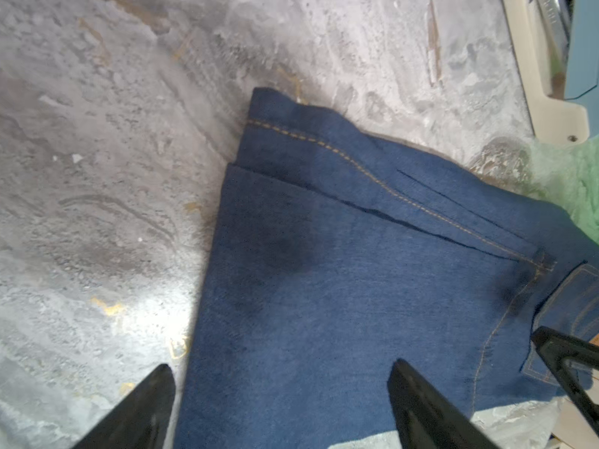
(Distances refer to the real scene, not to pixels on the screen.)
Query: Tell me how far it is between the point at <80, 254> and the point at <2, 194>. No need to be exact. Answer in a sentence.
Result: It's about 35 millimeters.
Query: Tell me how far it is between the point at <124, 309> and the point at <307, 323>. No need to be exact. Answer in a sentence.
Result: It's about 100 millimeters.
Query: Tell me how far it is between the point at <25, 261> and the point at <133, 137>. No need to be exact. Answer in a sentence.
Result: It's about 68 millimeters.
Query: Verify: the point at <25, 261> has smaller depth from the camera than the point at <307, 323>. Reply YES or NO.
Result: YES.
